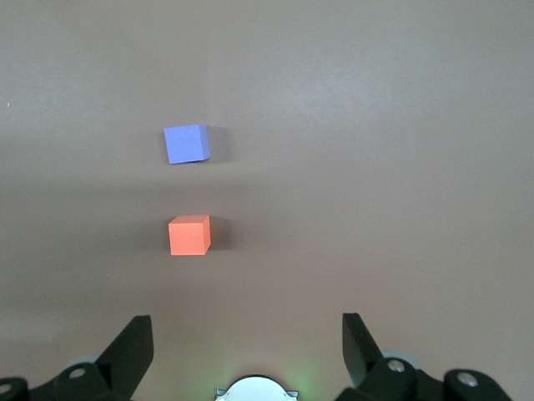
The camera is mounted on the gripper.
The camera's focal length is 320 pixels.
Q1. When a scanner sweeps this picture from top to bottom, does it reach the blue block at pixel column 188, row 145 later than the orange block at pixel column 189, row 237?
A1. no

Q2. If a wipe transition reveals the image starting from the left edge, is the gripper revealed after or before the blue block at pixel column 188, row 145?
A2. after

